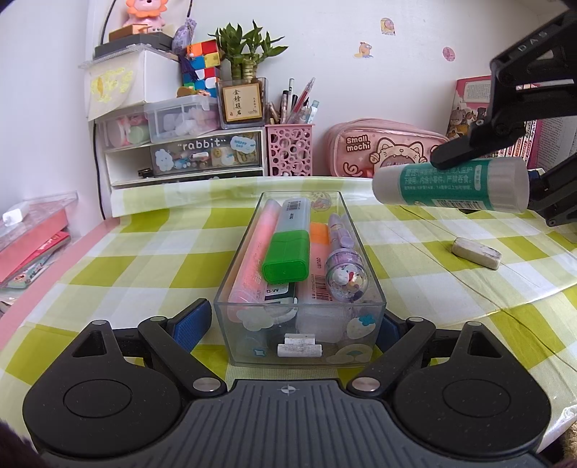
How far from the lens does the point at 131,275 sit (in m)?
0.204

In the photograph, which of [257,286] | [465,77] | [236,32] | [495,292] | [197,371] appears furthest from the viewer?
[465,77]

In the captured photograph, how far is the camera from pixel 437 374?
5.8 centimetres

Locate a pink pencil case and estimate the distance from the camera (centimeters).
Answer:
[382,148], 37.7 centimeters

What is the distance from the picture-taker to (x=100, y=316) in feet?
0.506

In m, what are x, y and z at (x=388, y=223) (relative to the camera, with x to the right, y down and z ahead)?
(0.112, -0.021, 0.284)

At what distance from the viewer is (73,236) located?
463 mm

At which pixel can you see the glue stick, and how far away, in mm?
(451, 184), 122 mm

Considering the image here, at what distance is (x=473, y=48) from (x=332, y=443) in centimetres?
67.1

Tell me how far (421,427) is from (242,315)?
82 millimetres

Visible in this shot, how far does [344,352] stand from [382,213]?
0.752 feet

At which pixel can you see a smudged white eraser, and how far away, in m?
[477,253], 0.198 m

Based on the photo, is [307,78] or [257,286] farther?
[307,78]

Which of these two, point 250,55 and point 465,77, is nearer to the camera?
point 250,55

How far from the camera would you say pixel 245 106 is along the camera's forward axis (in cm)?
36.4

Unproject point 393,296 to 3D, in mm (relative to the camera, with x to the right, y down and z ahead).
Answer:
(72, 37, 172)

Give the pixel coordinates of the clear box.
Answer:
(299, 335)

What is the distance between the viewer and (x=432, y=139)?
1.232 ft

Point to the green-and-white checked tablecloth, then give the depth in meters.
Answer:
[126,259], 0.227 meters

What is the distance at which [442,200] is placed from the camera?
131 millimetres

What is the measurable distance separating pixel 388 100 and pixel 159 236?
442mm

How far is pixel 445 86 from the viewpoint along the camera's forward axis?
402 millimetres

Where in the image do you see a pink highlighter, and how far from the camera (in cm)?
[256,252], 13.9 cm
